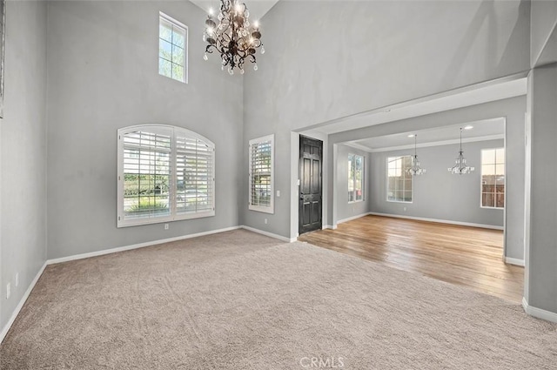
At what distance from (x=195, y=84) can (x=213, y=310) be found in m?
4.85

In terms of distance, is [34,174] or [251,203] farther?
[251,203]

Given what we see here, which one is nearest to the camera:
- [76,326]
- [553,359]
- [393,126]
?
[553,359]

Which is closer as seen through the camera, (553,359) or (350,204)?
(553,359)

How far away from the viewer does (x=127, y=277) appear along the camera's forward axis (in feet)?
9.80

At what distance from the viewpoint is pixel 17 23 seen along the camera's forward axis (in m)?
2.29

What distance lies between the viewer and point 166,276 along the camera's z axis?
3023 millimetres

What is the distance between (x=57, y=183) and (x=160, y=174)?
1.53m

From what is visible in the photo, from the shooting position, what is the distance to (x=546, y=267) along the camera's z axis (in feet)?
6.95

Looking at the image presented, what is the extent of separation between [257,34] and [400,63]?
6.74 feet

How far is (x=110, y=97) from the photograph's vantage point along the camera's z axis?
3.99 meters

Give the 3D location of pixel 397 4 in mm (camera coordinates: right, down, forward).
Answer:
(1727, -2619, 3146)

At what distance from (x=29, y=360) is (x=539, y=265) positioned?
4.48 metres

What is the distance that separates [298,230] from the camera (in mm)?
5215

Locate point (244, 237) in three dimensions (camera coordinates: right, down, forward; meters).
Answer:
(-0.79, 1.23, 5.11)

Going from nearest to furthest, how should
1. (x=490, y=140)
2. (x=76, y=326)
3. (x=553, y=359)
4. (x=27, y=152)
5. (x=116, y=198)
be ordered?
(x=553, y=359), (x=76, y=326), (x=27, y=152), (x=116, y=198), (x=490, y=140)

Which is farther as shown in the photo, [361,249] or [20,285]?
[361,249]

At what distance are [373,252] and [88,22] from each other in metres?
6.65

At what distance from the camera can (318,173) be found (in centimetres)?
619

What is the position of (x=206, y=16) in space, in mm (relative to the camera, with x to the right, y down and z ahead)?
(-1807, -4248, 5445)

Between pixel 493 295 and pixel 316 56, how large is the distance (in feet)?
15.0

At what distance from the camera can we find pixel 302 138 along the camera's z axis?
563 cm

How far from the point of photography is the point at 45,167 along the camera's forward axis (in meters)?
3.37
